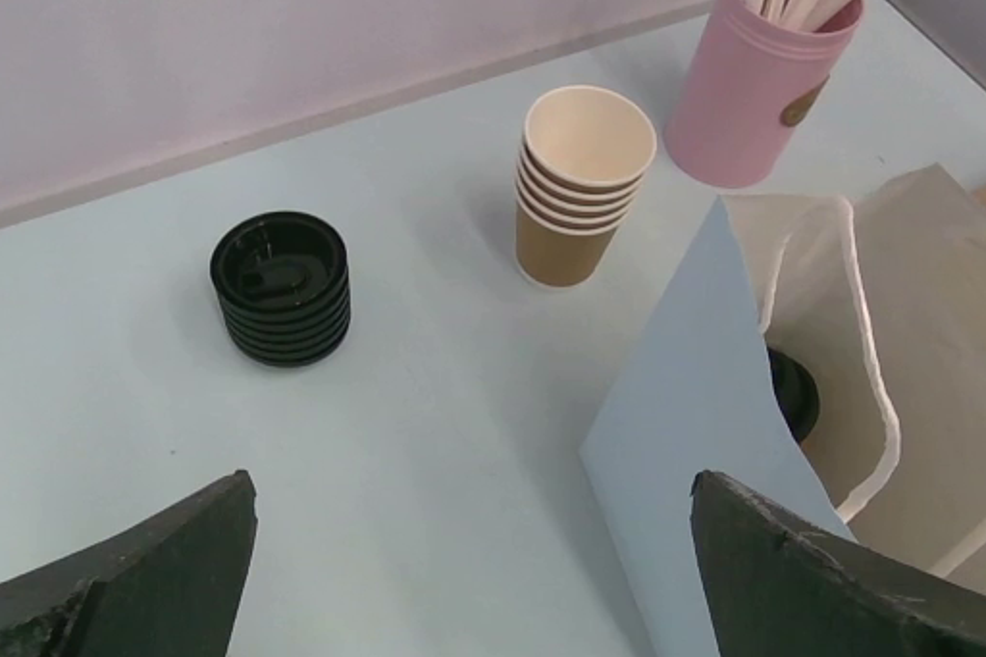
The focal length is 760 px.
(1) Is the round black plastic lid at (276, 261) too wide to fit in the gripper, which opens to 4 centimetres? Answer yes or no.
Solution: yes
(2) Horizontally in the photo, is the path from the paper cup at (590, 137) to the pink cup at (755, 78) to the right or to the left?
Solution: right
(3) If the round black plastic lid at (276, 261) stays put, which way does the pink cup at (755, 78) go to reach it, right or left?
Solution: left
